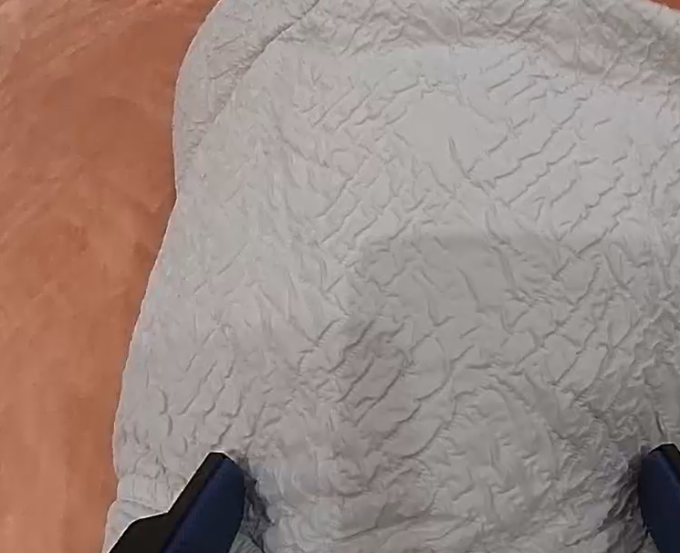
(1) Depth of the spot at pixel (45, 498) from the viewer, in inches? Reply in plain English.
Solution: Seen from the camera, the spot at pixel (45, 498) lies at a depth of 8.3 in.
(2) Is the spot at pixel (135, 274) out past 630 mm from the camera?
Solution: No
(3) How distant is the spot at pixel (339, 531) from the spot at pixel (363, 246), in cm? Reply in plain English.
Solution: The distance from the spot at pixel (363, 246) to the spot at pixel (339, 531) is 5.9 cm.
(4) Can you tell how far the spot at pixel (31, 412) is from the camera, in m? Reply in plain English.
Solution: The z-distance from the camera to the spot at pixel (31, 412) is 0.239 m.
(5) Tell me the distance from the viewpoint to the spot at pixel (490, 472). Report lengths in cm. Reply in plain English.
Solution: The camera is separated from the spot at pixel (490, 472) by 10.3 cm.
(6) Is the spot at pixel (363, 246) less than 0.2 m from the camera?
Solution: Yes
